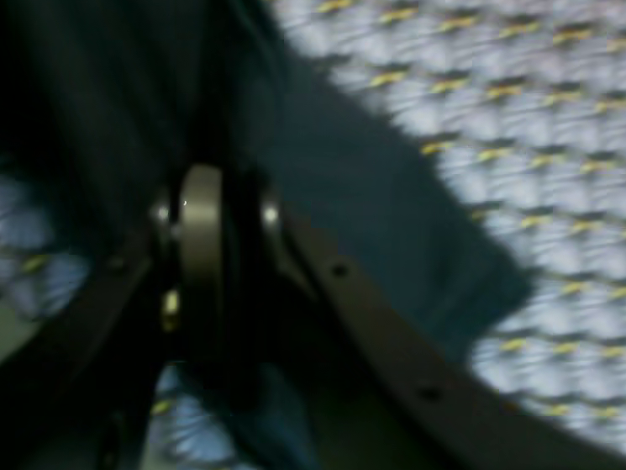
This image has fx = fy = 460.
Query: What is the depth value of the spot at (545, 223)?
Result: About 23.2 cm from the camera.
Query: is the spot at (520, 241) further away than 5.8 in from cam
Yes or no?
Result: Yes.
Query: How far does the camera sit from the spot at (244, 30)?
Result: It's about 17.6 cm away.
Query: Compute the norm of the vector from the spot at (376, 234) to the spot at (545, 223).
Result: I get 8.8 cm.
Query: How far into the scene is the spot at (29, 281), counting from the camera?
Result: I'd say 16.3 cm.
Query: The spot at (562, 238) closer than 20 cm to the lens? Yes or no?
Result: No.
